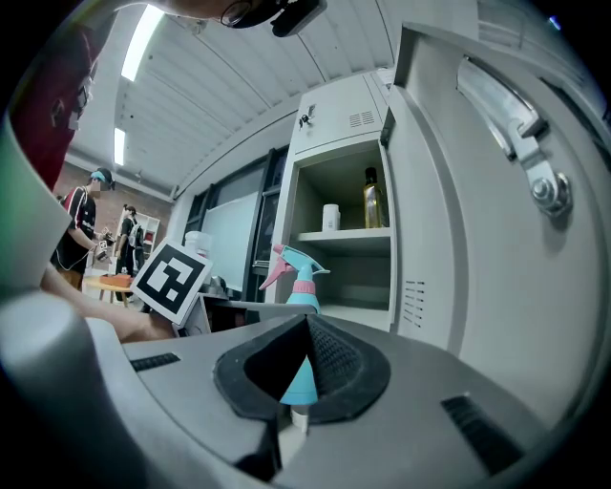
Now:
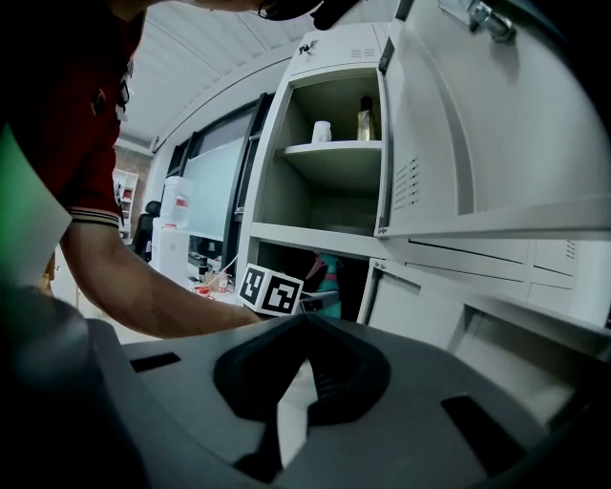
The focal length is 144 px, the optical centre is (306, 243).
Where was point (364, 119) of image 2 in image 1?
[370, 197]
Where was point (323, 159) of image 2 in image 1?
[335, 243]
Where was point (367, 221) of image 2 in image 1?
[382, 280]
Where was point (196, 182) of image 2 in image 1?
[215, 235]
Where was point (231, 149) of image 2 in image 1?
[247, 203]
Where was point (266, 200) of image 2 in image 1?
[285, 288]
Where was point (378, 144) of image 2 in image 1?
[386, 231]
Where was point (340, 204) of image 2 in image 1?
[355, 265]
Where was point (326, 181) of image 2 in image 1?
[340, 250]
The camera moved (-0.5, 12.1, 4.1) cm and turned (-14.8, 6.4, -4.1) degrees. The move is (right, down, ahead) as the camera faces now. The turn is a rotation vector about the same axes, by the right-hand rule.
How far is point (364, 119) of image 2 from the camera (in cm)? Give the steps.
Match in image 1: (370, 197)
Lens distortion: too large to triangulate
Depth: about 29.2 cm
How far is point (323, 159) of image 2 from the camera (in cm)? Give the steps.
Match in image 1: (335, 243)
Lens distortion: too large to triangulate
Depth: about 34.8 cm
